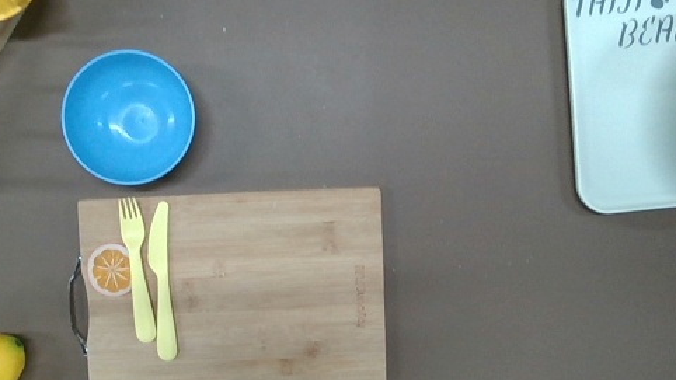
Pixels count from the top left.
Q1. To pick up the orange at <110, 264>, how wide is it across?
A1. 0.05 m.

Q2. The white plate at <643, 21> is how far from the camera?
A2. 0.59 m.

